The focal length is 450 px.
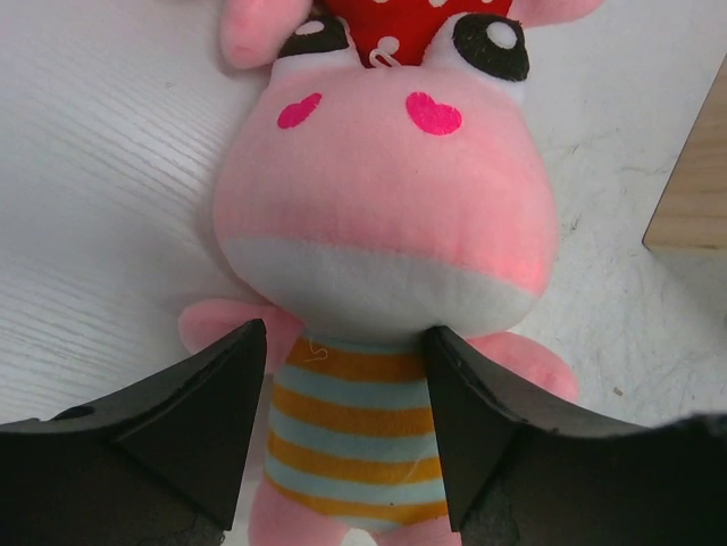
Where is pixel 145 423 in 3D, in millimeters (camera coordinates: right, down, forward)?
(-33, 22, 68)

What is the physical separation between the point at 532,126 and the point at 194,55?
0.17 m

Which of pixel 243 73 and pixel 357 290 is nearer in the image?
pixel 357 290

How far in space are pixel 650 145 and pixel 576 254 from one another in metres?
0.09

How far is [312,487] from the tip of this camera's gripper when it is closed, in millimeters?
55

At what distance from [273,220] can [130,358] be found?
96 millimetres

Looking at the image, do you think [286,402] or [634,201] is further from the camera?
[634,201]

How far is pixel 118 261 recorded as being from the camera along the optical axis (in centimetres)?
16.6

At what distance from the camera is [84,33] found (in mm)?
153

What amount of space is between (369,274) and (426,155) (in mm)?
33

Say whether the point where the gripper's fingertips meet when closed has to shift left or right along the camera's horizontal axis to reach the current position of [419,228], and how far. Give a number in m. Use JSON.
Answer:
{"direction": "right", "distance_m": 0.019}

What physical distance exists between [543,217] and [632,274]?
0.21 m

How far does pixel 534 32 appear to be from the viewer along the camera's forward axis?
0.23 metres

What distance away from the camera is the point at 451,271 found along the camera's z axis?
11.4 centimetres

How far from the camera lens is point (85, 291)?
6.42 inches

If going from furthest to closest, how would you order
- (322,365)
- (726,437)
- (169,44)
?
(169,44) → (322,365) → (726,437)

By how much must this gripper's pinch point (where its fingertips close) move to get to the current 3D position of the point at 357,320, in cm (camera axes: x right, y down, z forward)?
(0.4, -0.5, -2.3)

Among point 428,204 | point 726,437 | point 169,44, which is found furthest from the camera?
point 169,44

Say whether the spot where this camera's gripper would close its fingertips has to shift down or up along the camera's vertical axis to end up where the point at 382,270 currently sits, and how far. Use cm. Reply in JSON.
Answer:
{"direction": "up", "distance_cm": 1.9}

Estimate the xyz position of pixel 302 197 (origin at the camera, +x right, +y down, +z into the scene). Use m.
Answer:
(-0.015, -0.021, 0.115)

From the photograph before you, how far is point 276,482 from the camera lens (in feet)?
0.52

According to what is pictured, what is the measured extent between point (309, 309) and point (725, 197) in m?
0.27

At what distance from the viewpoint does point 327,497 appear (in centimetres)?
14.9

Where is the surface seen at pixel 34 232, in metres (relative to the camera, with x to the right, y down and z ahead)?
(-0.114, -0.016, 0.154)

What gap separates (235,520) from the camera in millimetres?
199

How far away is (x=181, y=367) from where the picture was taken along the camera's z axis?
100 mm

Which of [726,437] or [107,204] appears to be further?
[107,204]
